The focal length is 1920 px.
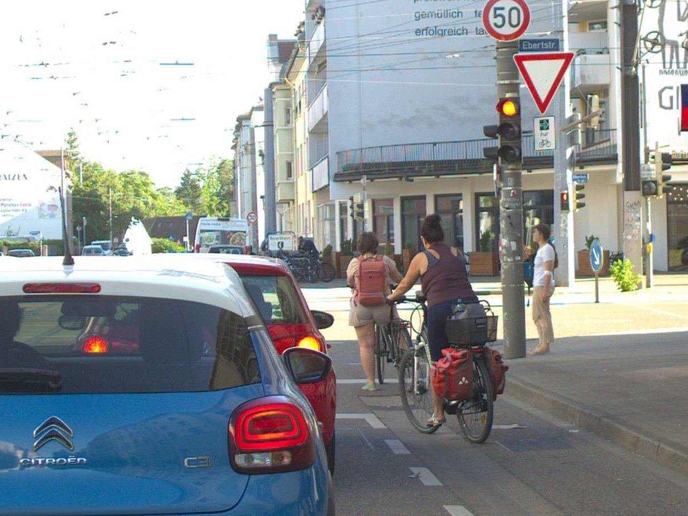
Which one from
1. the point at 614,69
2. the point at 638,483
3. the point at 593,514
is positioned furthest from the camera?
the point at 614,69

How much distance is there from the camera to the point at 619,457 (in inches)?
536

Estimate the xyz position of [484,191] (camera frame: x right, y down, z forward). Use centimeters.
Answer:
(513, -242, 7046)

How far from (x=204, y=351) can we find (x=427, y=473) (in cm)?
734

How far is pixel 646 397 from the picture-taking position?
16856 mm

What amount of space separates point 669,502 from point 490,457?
3.06m

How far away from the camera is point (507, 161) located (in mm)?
65870

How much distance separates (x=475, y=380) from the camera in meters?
14.5

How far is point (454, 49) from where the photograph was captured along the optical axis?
74113 millimetres

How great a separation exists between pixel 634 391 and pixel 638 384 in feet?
1.80

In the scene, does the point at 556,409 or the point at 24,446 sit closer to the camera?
the point at 24,446

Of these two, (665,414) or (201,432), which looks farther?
(665,414)

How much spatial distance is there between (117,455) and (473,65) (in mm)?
69274

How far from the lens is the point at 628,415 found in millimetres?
15323

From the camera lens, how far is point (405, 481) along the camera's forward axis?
12.6m

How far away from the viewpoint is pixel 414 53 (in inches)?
2914

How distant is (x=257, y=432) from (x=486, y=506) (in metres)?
5.82

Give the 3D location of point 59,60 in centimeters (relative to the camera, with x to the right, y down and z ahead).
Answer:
(-600, -415, 4066)

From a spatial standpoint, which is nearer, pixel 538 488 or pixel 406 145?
pixel 538 488

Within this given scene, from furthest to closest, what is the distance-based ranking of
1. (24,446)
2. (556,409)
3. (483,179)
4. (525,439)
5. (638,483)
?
(483,179)
(556,409)
(525,439)
(638,483)
(24,446)

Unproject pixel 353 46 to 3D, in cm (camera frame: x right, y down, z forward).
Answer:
(37, -806, 7408)

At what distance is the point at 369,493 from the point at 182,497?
6363 millimetres

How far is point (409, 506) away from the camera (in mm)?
11359
